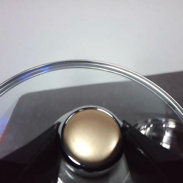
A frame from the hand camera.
For this image, determine the depth of the lid at 81,84. Give it in centimeters. -> 97.5
For this image, determine the depth of pixel 73,119. Give it in centimeters. -> 11.0
For this image, determine the depth of pixel 176,150. Give it in centimeters. -> 45.7
For this image, determine the depth of pixel 101,163. Give it in centimeters. -> 9.3
For this image, determine the depth of pixel 170,7. Give it in centimeters. -> 79.3
For this image, determine the depth of pixel 114,83. Give it in centimeters. -> 95.4
